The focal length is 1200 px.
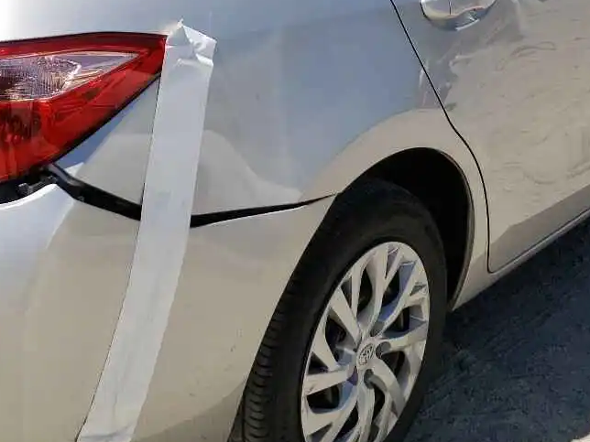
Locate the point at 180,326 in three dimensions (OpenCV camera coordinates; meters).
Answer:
(-0.20, 0.18, 2.09)

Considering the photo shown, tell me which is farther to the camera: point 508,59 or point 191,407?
point 508,59

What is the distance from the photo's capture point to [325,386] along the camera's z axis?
2.51 meters

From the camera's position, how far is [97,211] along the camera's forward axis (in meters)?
1.91

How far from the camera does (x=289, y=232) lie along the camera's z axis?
223 centimetres

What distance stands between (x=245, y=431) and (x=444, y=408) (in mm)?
917

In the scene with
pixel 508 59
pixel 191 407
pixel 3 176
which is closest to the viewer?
pixel 3 176

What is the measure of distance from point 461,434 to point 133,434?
1.18 m

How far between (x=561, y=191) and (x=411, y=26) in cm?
97

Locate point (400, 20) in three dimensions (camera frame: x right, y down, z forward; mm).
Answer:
(219, -417, 2479)

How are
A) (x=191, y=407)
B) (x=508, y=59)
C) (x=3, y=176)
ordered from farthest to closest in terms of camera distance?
(x=508, y=59)
(x=191, y=407)
(x=3, y=176)

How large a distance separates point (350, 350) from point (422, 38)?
676 millimetres

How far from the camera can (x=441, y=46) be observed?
2590 mm

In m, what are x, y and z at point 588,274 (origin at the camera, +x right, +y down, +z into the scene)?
(0.95, 0.17, 3.99)

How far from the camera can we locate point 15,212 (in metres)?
1.86

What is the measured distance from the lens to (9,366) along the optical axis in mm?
1920

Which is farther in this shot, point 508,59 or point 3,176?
point 508,59

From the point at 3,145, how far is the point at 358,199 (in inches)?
33.5

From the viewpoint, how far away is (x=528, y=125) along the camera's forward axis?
118 inches

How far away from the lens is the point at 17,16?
1.86 m

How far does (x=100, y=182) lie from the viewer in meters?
1.90

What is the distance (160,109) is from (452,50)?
89 centimetres
